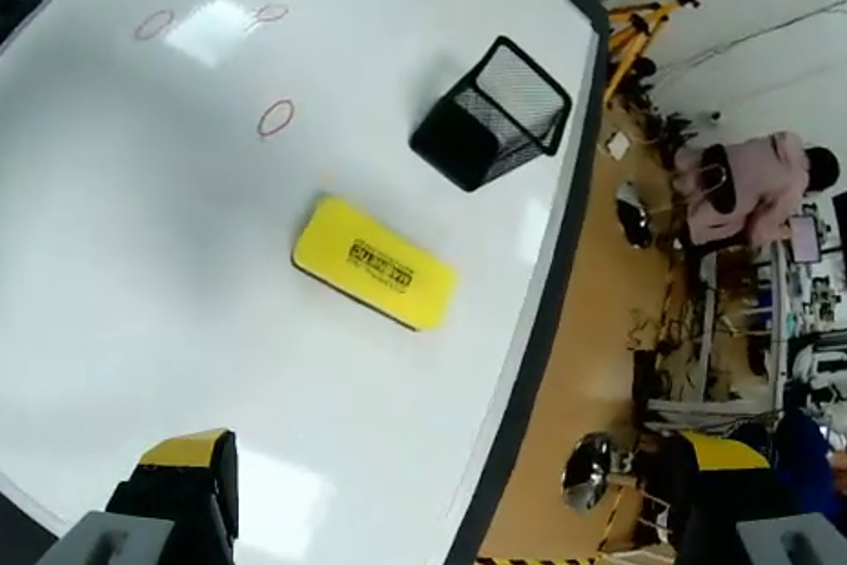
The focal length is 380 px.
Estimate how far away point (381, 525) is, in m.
0.238
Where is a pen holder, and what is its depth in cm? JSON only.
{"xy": [494, 112], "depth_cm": 23.1}
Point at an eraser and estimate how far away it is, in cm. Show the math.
Position in the image: (376, 261)
Opposite edges: (357, 302), (396, 232)
Span in the image = sqrt((396 - 357)**2 + (302 - 232)**2) = 80 px
Real span ~ 5.4 cm
Distance from the camera = focal length * real span / span in the image = 380 * 5.4 / 80 = 25.6 cm
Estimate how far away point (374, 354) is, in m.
0.260
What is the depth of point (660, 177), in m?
2.194
